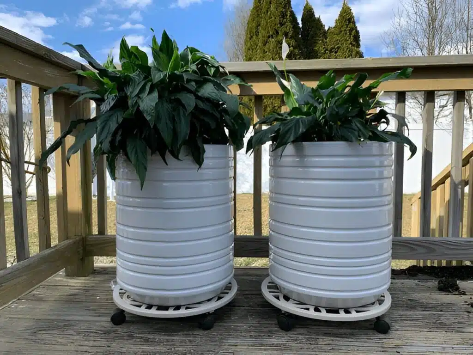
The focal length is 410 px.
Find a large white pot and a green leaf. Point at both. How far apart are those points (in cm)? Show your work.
Large white pot: at (331, 221), depth ≈ 131.2 cm
Green leaf: at (61, 138), depth ≈ 129.6 cm
Difference in the image plane ≈ 89.7 cm
Depth difference = 131.2 - 129.6 = 1.6 cm
Distance = sqrt(difference in the image plane^2 + depth difference^2) = sqrt(89.7^2 + 1.6^2) = 89.7 cm
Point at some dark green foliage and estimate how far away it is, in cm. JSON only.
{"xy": [156, 106], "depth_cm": 121.5}
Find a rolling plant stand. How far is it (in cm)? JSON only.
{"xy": [323, 312], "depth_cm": 133.7}
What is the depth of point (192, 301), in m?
1.372
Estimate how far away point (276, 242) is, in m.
1.444
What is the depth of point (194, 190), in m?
1.327
